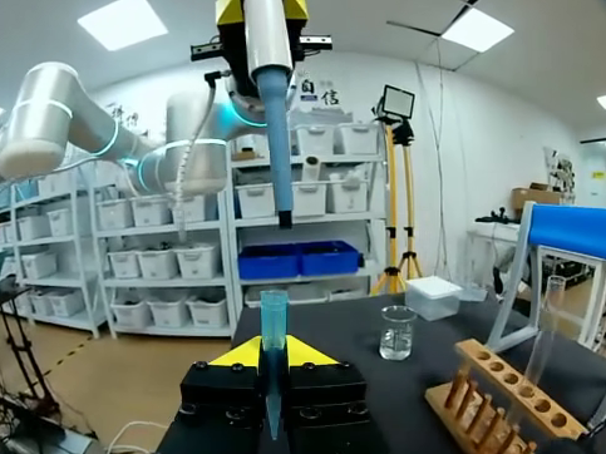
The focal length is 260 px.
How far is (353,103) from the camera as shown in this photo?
2347 mm

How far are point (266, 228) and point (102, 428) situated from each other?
201.9 centimetres

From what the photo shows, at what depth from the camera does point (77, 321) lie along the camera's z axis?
67.72 inches

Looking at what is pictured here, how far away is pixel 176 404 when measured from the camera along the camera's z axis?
109.9cm

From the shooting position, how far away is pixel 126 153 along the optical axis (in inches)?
20.89

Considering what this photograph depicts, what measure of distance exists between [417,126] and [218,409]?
9.390ft

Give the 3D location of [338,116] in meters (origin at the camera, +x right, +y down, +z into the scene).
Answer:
(0.347, -1.046, 2.337)

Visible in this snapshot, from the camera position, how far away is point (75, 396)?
901mm

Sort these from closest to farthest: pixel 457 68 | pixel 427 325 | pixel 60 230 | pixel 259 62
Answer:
pixel 259 62 → pixel 427 325 → pixel 60 230 → pixel 457 68

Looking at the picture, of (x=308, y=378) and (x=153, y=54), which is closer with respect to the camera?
(x=308, y=378)

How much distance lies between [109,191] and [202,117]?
240.5 cm

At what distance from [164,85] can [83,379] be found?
8.944 ft

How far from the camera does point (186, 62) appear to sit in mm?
2142

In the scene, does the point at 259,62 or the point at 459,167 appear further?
the point at 459,167

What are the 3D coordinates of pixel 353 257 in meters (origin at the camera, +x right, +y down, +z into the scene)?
(0.353, 0.211, 1.829)

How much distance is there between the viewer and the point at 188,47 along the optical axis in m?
1.889

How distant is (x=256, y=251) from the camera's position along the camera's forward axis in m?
2.205

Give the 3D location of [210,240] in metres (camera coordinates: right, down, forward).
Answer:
(-0.815, 0.111, 2.232)

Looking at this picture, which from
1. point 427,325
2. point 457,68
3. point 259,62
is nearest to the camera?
point 259,62

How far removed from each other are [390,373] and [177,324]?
194.4 cm

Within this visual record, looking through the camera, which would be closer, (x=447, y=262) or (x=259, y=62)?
(x=259, y=62)

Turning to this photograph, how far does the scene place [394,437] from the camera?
230 mm

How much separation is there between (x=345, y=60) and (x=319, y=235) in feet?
5.938
